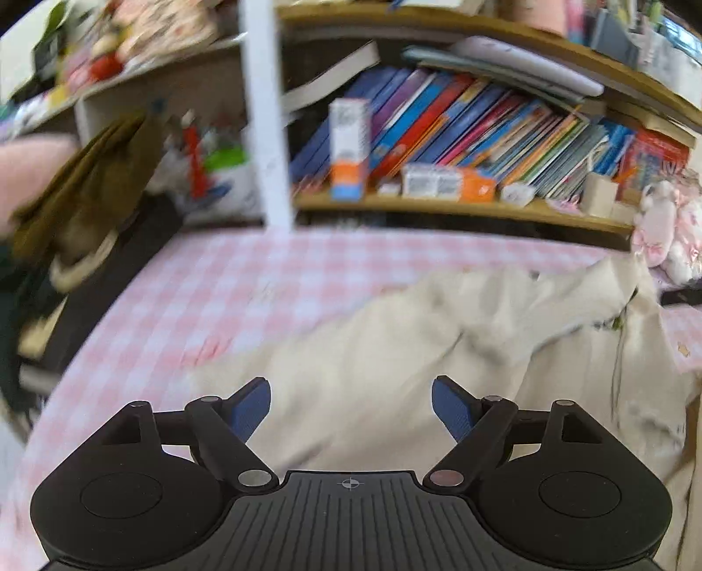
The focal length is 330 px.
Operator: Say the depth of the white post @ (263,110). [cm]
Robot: 37 centimetres.
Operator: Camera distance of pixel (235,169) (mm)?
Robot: 483 millimetres.
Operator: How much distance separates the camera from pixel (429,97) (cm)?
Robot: 42 centimetres.
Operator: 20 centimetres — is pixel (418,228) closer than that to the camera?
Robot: No.
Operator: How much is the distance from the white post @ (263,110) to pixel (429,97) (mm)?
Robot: 249 millimetres.
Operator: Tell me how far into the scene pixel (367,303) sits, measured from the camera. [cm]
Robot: 33 centimetres.
